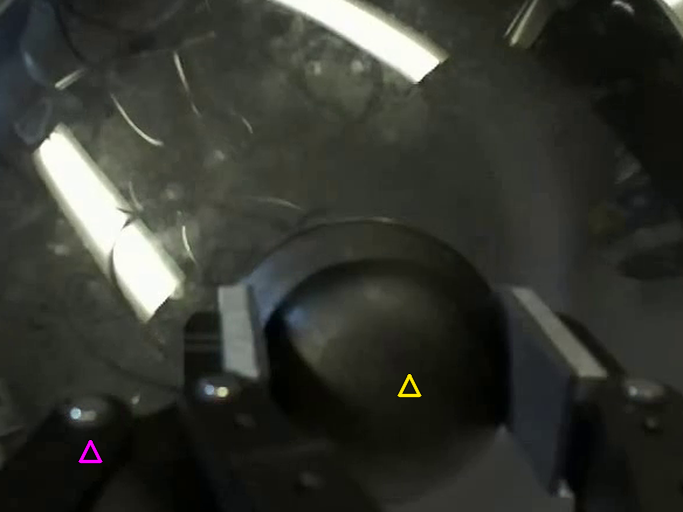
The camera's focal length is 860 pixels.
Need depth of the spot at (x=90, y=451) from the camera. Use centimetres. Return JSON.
{"answer_cm": 10.7}
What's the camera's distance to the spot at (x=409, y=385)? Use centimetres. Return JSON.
{"answer_cm": 15.8}
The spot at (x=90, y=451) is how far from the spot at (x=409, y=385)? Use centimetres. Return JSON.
{"answer_cm": 6.7}
